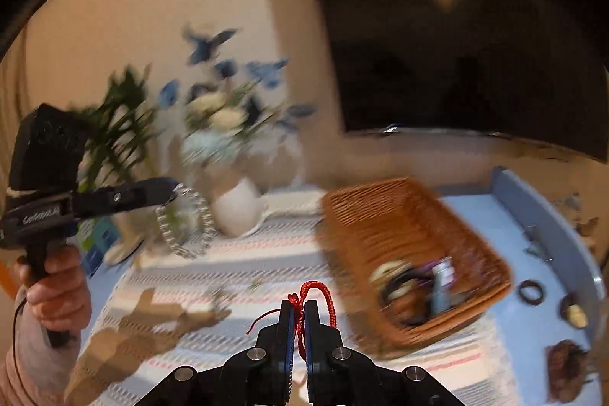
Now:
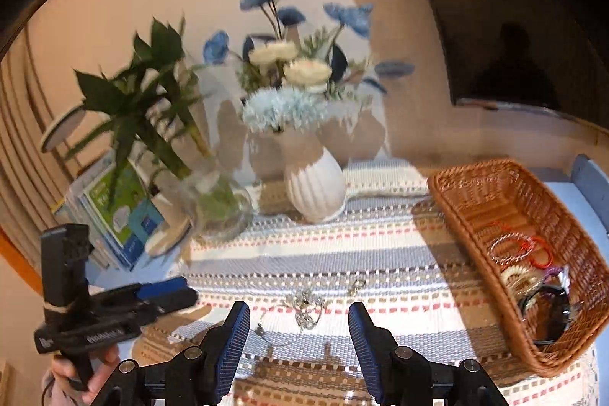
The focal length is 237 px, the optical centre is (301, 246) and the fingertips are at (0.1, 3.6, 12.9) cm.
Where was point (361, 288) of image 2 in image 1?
[262, 283]
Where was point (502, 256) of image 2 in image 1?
[380, 257]
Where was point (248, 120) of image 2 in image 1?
[185, 154]
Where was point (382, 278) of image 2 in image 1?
[281, 275]
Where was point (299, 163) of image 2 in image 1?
[221, 190]
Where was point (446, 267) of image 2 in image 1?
[334, 267]
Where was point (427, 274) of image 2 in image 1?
[316, 271]
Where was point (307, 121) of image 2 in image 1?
[224, 157]
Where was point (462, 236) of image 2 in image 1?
[345, 244]
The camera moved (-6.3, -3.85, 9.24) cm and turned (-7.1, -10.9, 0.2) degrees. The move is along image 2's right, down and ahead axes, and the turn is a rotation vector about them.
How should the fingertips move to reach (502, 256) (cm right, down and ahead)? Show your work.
Match in image 1: (380, 257)
Lens distortion: too large to triangulate
Estimated depth ≈ 21.0 cm
Right of the camera ≈ 24.5 cm
Down from the camera ≈ 1.2 cm
Offset = (right, down, depth) − fingertips = (24.5, 1.2, 21.0) − (0.1, 3.6, 12.9) = (24.4, -2.4, 8.1) cm
Would the fingertips close on that exact spot? no
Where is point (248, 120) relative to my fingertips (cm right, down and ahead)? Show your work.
Match in image 1: (185, 154)
Lens distortion: too large to triangulate
Estimated depth ≈ 25.9 cm
Right of the camera ≈ -6.5 cm
Down from the camera ≈ -15.6 cm
Offset = (right, down, depth) − fingertips = (-6.5, -15.6, 25.9) − (0.1, 3.6, 12.9) = (-6.6, -19.2, 13.0) cm
Would the fingertips close on that exact spot? no
